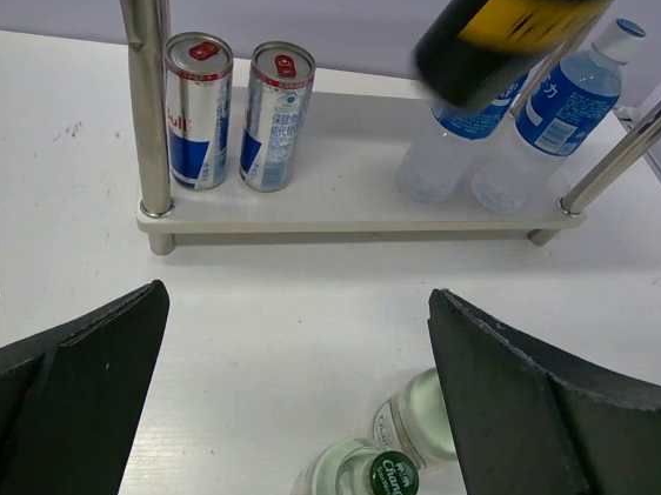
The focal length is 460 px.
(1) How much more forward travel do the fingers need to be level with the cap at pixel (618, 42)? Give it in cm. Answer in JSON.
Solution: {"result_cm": 27.4}
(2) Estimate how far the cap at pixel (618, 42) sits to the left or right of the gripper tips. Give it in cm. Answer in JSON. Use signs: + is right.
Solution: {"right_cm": 24.3}
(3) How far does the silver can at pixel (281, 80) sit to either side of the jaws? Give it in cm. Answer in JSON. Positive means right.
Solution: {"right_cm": -2.3}
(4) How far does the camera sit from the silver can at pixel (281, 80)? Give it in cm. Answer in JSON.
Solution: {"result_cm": 35.3}
